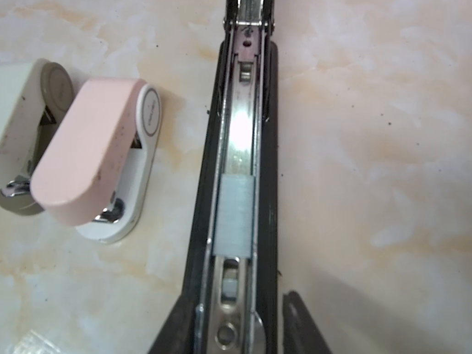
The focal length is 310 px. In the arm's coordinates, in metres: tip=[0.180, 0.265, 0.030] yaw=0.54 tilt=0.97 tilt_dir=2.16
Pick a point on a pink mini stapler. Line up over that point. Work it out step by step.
Pink mini stapler: at (93, 149)
Spot straight below the gripper: (232, 309)
Error right in the picture ≈ -0.048 m
Error up in the picture ≈ 0.048 m
Picture right, in the arm's axes = (cos(yaw), sin(yaw)) = (cos(0.54), sin(0.54)) = (0.858, 0.514)
Picture up, in the arm's axes = (-sin(yaw), cos(yaw)) = (-0.514, 0.858)
Move = error right * picture right + error up * picture up = -0.048 * (0.858, 0.514) + 0.048 * (-0.514, 0.858) = (-0.066, 0.017) m
Goal = tip + move = (0.180, 0.265) + (-0.066, 0.017) = (0.114, 0.282) m
Distance to move = sqrt((-0.066)^2 + 0.017^2) = 0.068 m
Lined up before the move (within 0.02 m)? 0.068 >= 0.02, so no
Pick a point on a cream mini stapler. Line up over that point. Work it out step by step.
Cream mini stapler: at (2, 130)
Spot straight below the gripper: (232, 309)
Error right in the picture ≈ -0.084 m
Error up in the picture ≈ 0.055 m
Picture right, in the arm's axes = (cos(yaw), sin(yaw)) = (cos(0.54), sin(0.54)) = (0.858, 0.514)
Picture up, in the arm's axes = (-sin(yaw), cos(yaw)) = (-0.514, 0.858)
Move = error right * picture right + error up * picture up = -0.084 * (0.858, 0.514) + 0.055 * (-0.514, 0.858) = (-0.100, 0.004) m
Goal = tip + move = (0.180, 0.265) + (-0.100, 0.004) = (0.080, 0.269) m
Distance to move = sqrt((-0.100)^2 + 0.004^2) = 0.100 m
Lined up before the move (within 0.02 m)? 0.100 >= 0.02, so no
